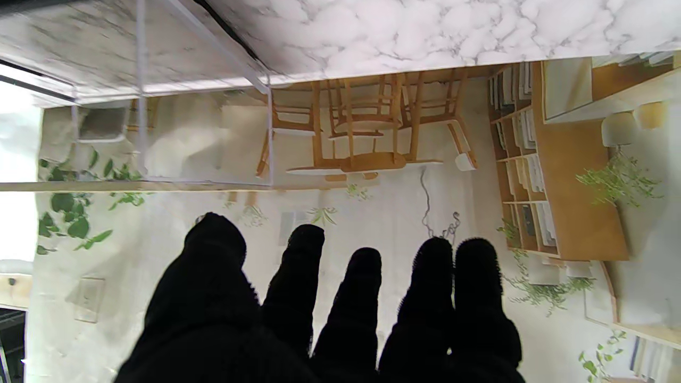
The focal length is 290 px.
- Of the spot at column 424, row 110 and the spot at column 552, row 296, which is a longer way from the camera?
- the spot at column 424, row 110
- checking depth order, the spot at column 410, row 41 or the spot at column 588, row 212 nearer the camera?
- the spot at column 410, row 41
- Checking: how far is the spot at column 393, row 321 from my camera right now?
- approx. 659 millimetres
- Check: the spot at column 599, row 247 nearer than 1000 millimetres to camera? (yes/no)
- yes
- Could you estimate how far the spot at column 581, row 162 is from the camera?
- approx. 696 millimetres
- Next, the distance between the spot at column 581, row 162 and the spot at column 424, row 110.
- approx. 395 millimetres
